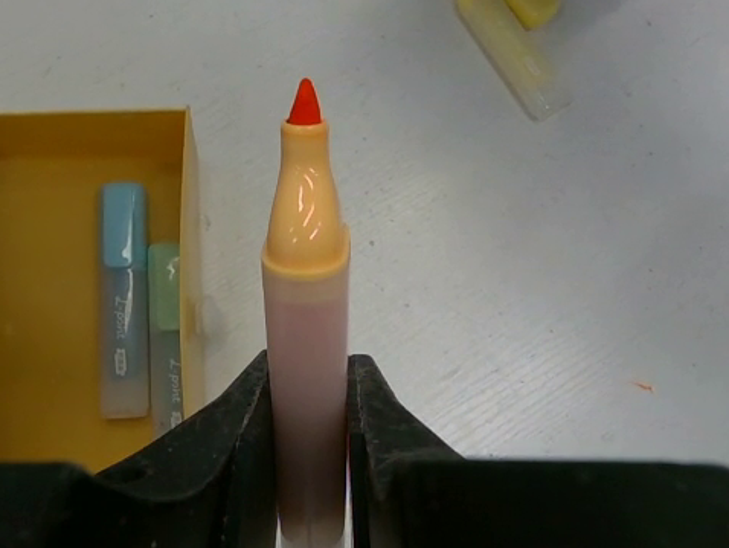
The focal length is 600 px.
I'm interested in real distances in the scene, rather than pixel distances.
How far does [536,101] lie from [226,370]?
0.743 ft

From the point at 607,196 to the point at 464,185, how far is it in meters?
0.085

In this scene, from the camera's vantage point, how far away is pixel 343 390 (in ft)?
0.358

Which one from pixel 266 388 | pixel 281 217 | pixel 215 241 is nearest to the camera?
pixel 281 217

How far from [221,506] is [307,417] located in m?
0.041

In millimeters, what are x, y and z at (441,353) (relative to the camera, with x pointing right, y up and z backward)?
(41, -43, -324)

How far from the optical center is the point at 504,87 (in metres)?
0.352

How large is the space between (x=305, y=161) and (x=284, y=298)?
2.2cm

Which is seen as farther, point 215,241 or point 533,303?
point 533,303

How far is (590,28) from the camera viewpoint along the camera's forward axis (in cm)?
36.6

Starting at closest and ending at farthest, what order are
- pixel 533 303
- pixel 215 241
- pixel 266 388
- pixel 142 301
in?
pixel 266 388
pixel 142 301
pixel 215 241
pixel 533 303

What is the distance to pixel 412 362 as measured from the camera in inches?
12.63

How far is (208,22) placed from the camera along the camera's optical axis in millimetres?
332

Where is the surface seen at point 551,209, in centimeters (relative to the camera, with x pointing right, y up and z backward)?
(10.6, 3.6, -34.5)

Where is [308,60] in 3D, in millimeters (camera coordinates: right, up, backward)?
(-31, 119, -338)

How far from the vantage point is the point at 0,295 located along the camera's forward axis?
0.952 feet

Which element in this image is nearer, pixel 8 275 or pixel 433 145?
pixel 8 275

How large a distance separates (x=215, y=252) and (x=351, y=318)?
8.0cm

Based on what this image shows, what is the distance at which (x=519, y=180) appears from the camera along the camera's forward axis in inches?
13.58

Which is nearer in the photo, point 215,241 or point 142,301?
point 142,301

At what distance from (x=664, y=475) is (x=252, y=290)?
0.952 ft

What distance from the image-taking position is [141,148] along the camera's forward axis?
29.6 cm

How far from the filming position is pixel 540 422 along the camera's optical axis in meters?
0.326
